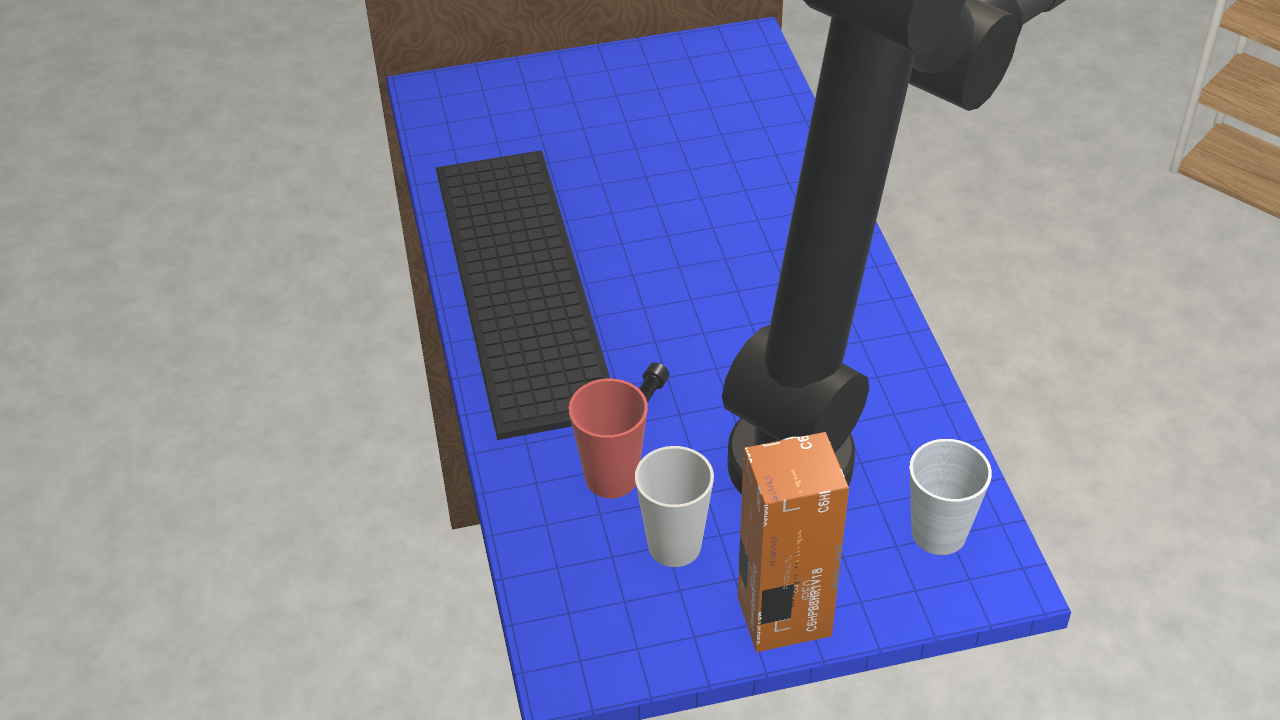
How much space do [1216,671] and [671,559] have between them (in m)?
1.376

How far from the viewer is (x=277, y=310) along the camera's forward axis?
320.2 centimetres

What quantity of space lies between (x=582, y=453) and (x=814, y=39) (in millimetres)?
2342

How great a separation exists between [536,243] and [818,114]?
565 mm

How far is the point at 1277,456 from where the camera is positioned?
2908 mm

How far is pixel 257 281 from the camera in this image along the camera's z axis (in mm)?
3258

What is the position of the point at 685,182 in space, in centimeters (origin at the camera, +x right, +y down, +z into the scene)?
(5.4, -21.2, 198.9)

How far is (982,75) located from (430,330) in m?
1.141

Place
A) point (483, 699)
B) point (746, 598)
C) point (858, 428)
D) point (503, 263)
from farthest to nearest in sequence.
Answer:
point (483, 699) > point (503, 263) > point (858, 428) > point (746, 598)

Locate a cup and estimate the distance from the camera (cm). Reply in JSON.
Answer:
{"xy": [674, 486], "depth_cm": 159.8}

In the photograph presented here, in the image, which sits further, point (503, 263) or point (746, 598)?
point (503, 263)

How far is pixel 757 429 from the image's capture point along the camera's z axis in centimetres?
163.1

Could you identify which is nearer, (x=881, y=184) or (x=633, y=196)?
(x=881, y=184)

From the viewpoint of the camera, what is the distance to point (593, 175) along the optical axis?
2.001 m

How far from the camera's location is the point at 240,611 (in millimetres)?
2724

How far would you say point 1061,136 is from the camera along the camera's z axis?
351.8 centimetres

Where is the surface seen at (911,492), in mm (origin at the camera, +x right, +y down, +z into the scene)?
(256, 125, 1570)

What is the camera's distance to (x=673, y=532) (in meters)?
1.552
